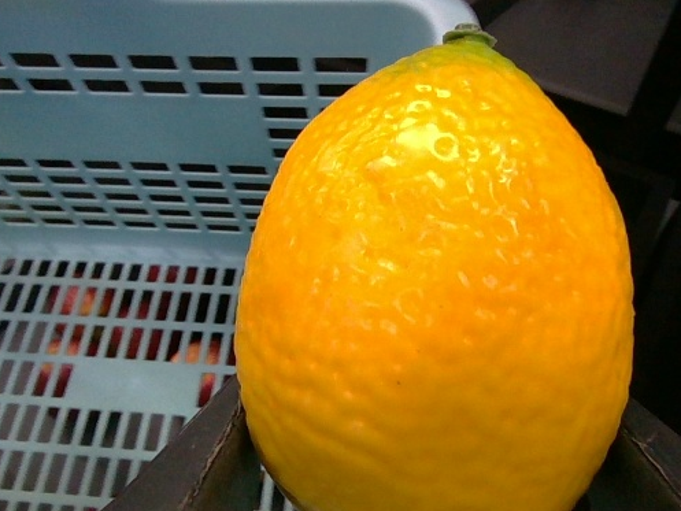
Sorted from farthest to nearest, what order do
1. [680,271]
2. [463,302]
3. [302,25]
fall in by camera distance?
1. [680,271]
2. [302,25]
3. [463,302]

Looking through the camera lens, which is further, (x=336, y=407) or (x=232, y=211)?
(x=232, y=211)

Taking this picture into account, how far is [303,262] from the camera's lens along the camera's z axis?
0.230ft

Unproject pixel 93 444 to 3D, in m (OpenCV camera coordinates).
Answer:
(-0.150, 0.115, 0.339)

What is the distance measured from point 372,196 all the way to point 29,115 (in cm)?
29.5

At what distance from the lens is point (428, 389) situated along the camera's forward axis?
6.3cm

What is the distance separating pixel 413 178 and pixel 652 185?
2.354 ft

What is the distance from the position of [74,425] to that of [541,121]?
1.181ft

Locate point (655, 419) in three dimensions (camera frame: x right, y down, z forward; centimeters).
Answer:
(4.6, 2.4, 7.6)

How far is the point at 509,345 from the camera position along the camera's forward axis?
0.208 feet

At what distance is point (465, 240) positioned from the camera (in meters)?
0.064

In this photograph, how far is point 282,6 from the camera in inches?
9.14

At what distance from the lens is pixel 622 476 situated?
7.5 centimetres

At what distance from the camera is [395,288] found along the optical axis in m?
0.064

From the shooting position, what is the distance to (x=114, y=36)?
0.825 ft

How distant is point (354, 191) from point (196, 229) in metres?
0.330

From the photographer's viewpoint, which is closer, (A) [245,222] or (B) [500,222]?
(B) [500,222]
